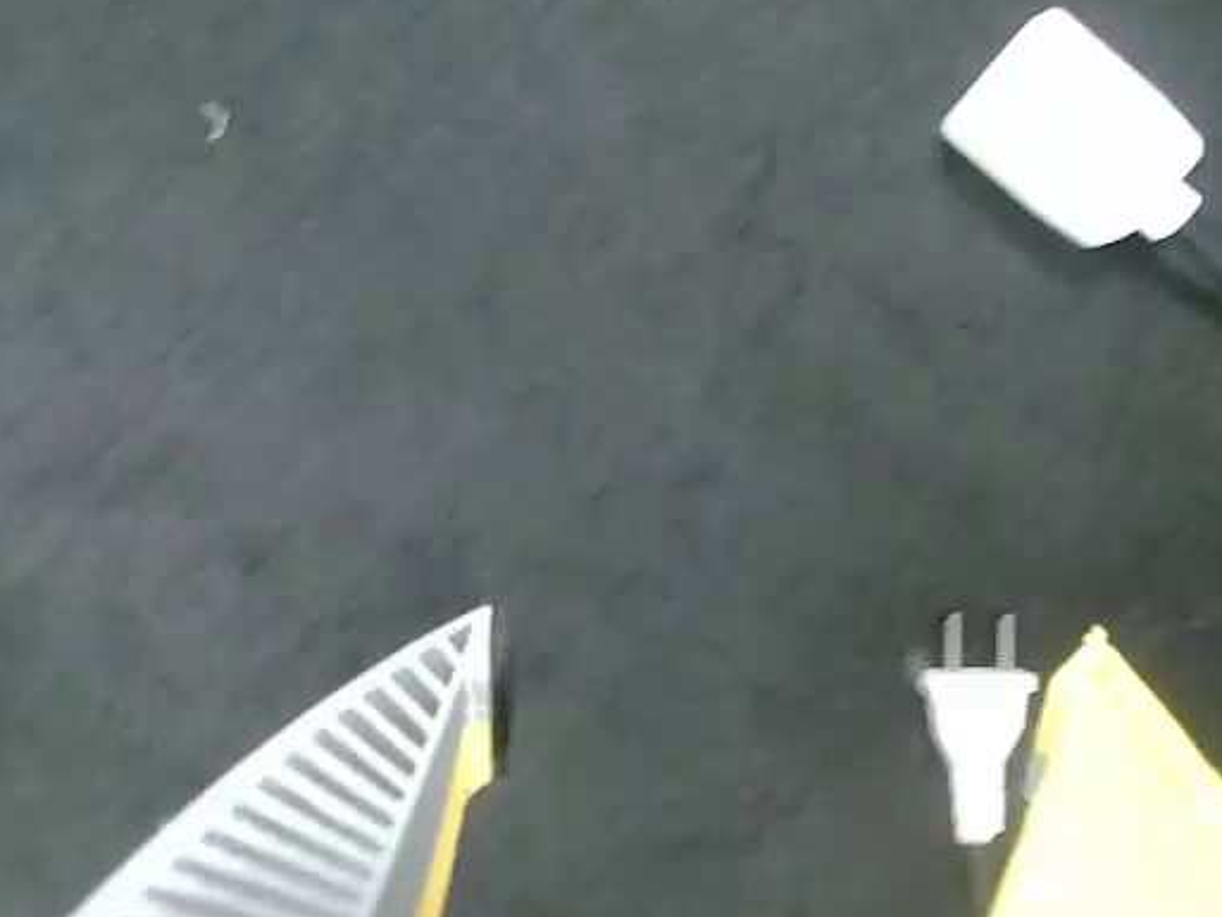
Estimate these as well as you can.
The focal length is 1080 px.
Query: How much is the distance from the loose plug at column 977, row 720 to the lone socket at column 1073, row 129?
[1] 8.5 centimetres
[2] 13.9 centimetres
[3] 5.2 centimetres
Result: 2
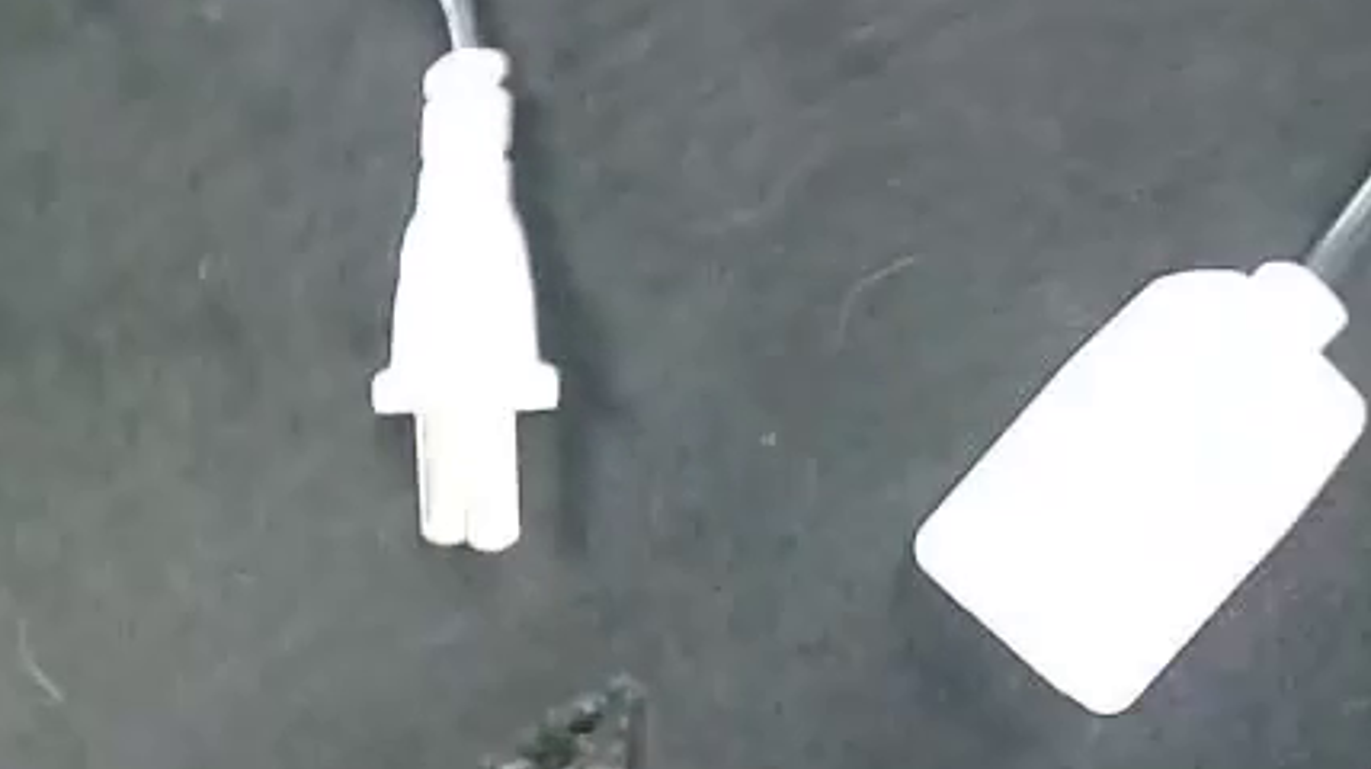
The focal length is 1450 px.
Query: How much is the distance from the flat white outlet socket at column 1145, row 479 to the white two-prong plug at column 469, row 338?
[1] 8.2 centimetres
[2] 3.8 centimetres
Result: 1
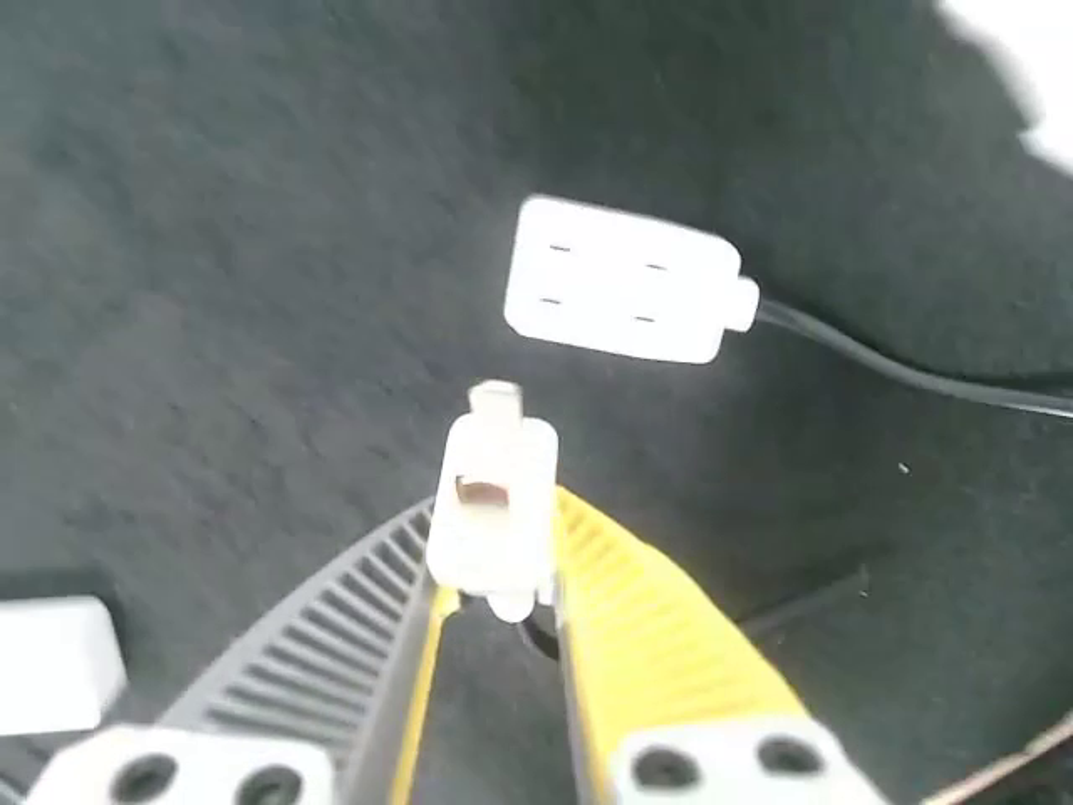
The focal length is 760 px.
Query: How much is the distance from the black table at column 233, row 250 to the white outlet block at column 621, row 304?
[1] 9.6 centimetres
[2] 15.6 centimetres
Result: 1
